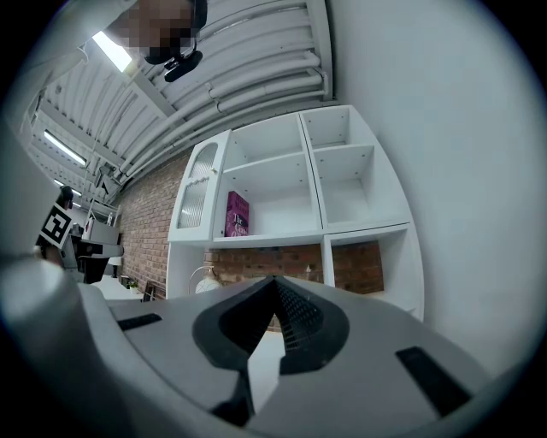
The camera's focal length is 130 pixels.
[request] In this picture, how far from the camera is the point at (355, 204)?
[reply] Approximately 599 millimetres
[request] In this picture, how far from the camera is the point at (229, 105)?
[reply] Approximately 992 millimetres
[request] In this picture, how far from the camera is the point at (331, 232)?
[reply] Approximately 367 millimetres
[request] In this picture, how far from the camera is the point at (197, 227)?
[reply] Approximately 492 millimetres
